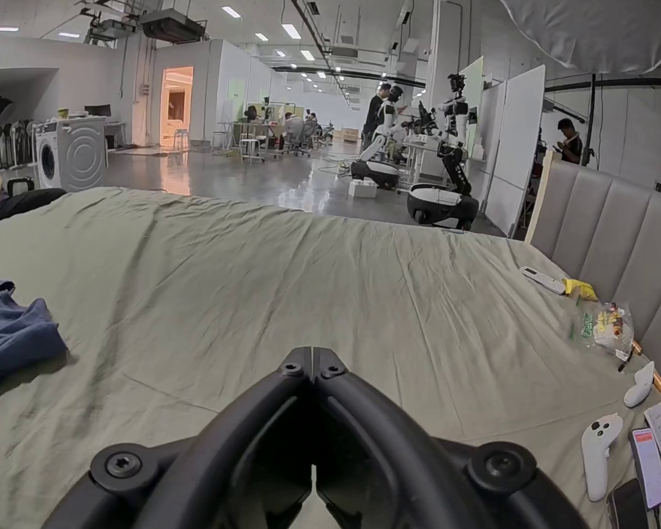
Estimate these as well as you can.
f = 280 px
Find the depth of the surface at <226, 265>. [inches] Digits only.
21.7
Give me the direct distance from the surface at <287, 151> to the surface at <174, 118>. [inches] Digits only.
135.7
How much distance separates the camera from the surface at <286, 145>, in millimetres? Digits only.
6090
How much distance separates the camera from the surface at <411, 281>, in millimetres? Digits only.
594
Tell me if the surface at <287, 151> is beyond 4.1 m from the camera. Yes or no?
Yes.
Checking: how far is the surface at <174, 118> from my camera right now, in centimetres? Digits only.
593.2
